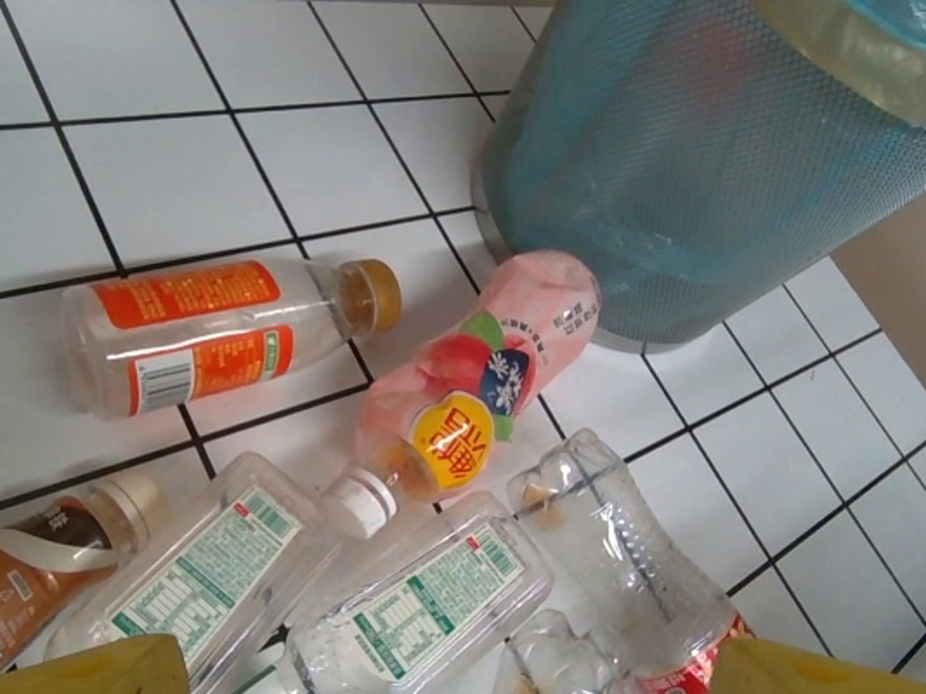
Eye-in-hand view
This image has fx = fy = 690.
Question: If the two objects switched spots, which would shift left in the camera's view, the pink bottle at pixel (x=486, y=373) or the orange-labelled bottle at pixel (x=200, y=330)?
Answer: the pink bottle

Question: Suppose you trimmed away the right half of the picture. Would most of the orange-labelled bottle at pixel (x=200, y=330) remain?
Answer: yes

